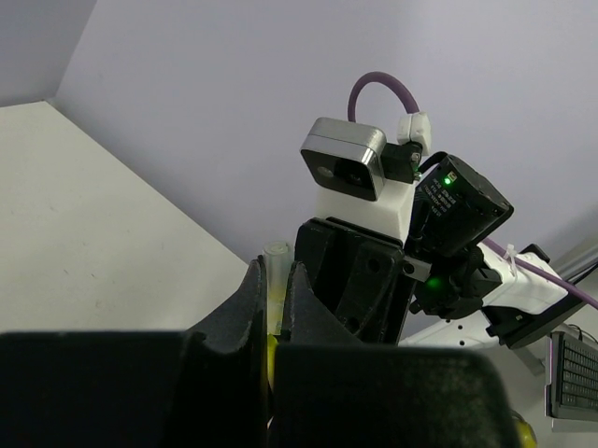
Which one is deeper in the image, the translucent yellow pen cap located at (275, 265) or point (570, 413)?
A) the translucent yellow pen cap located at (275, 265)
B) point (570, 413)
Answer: B
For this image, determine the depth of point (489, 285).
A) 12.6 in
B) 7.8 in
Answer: A
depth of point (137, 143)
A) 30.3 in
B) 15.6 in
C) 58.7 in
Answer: A
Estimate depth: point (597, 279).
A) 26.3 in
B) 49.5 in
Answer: A
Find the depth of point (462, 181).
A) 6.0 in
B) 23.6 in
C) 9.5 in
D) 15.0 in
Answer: C
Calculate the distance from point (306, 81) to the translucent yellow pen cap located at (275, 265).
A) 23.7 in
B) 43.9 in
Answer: A
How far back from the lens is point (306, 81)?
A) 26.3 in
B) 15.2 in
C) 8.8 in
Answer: A
